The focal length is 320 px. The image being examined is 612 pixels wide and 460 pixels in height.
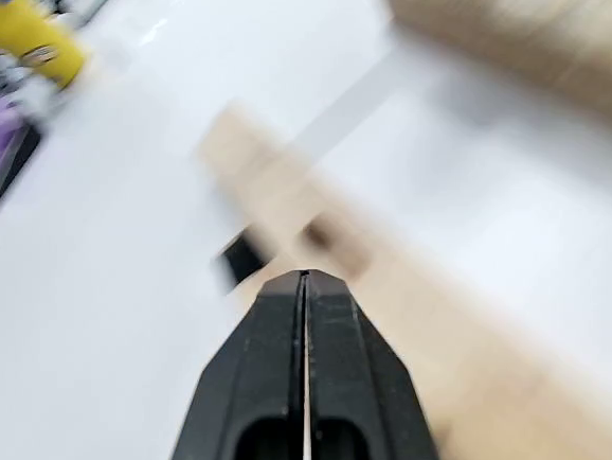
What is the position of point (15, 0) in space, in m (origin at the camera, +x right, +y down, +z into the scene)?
(-0.322, -0.253, 0.363)

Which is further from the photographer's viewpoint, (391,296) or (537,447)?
(391,296)

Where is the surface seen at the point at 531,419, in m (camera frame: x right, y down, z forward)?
(0.054, 0.046, 0.074)

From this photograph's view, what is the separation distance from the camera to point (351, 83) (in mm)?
171

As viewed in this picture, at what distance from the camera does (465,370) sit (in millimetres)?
85

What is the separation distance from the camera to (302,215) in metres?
0.134

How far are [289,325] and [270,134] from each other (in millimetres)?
143

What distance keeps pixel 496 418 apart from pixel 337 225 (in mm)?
75

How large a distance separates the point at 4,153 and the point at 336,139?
1.632 feet

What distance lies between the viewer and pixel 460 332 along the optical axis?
0.087 meters

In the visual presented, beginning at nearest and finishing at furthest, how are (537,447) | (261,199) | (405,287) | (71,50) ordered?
(537,447)
(405,287)
(261,199)
(71,50)

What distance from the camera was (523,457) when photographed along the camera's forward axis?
72 millimetres

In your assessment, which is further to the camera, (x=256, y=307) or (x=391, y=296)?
(x=391, y=296)

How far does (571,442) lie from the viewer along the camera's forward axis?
0.227 ft

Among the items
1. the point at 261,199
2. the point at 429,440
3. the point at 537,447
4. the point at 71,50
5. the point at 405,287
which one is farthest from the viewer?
the point at 71,50

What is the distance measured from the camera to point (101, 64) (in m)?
0.435

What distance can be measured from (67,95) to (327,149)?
484mm

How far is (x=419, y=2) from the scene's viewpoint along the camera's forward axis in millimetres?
149

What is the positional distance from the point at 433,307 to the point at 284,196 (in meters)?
0.080

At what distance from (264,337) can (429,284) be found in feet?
0.180

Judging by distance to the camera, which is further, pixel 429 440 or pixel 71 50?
pixel 71 50

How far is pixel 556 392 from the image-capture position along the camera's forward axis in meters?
0.074

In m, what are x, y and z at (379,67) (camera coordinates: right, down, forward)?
(0.036, -0.079, 0.166)
